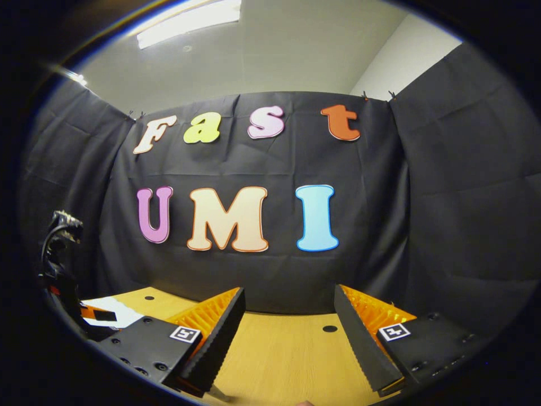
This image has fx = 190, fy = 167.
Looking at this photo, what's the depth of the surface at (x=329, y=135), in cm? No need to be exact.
81 cm
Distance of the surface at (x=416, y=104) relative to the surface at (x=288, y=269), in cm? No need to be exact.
113 cm
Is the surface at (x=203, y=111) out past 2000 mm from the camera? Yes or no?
no
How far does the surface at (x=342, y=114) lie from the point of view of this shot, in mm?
830 mm
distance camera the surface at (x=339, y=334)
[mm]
458 mm
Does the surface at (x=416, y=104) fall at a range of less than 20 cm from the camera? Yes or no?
no
